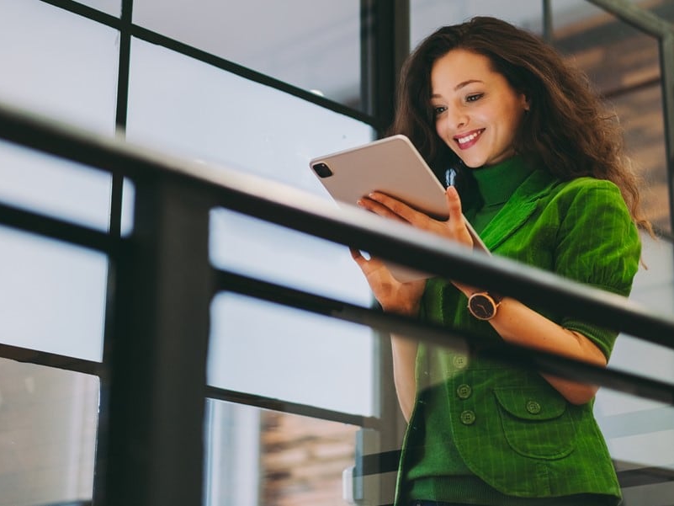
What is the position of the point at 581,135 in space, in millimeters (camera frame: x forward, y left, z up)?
(1648, -337, 161)

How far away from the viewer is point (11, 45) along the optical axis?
3068 mm

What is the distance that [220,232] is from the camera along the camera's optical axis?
73 centimetres

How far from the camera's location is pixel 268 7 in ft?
12.5

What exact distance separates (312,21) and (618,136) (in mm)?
2287

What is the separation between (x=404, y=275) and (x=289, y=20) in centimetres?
288

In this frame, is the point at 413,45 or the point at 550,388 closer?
the point at 550,388

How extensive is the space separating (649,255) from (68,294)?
2972mm

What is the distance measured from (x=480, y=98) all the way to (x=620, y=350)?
3312 millimetres

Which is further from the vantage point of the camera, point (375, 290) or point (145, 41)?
point (145, 41)

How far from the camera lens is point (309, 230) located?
29.4 inches

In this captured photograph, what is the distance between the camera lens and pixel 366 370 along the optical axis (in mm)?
1472

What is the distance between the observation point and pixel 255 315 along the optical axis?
83 cm

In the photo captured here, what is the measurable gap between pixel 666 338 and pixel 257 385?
37cm

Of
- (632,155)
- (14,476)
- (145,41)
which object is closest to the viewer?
(14,476)

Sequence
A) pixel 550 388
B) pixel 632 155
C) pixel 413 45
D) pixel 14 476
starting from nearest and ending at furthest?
pixel 550 388
pixel 14 476
pixel 413 45
pixel 632 155

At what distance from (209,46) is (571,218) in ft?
7.57

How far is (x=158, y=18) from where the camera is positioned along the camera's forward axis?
347 centimetres

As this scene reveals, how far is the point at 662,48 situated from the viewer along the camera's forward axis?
18.0ft

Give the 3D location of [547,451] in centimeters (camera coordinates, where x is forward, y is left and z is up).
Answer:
(134, -23, -22)

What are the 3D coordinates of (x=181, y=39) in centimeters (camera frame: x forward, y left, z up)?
(352, 45, 62)

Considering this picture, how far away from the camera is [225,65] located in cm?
361
